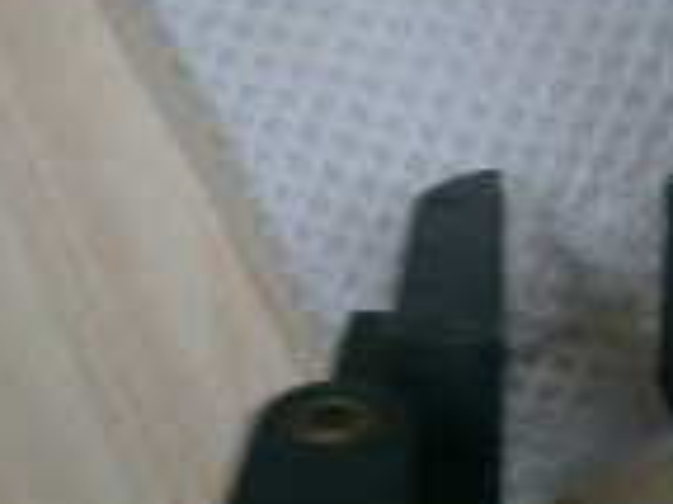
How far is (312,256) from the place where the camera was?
10.8 centimetres

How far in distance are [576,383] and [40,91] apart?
0.271ft

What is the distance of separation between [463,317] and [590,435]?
0.106 ft

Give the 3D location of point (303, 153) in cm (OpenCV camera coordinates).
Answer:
(-0.3, -1.1, 11.2)

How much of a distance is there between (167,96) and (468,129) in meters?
0.046

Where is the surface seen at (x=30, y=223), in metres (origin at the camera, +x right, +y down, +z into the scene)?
(-0.038, -0.004, 0.139)

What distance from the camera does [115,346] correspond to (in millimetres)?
133

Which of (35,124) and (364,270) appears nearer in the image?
(364,270)

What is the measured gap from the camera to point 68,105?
0.140m

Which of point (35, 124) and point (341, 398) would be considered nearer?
point (341, 398)

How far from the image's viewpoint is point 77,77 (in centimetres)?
14.0

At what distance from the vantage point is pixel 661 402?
9.7cm

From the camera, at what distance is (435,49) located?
4.45 inches

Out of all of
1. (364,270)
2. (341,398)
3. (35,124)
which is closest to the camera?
(341,398)

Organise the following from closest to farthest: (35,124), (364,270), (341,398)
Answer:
(341,398), (364,270), (35,124)

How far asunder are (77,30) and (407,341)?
0.087 metres

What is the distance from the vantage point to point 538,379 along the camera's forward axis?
9.9cm

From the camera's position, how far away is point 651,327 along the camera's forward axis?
0.098m

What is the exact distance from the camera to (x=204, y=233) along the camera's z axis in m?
0.133

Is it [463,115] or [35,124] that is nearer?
[463,115]

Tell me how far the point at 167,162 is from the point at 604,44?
0.193ft

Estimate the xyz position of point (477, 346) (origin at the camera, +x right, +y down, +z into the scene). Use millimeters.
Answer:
(10, 7, 71)
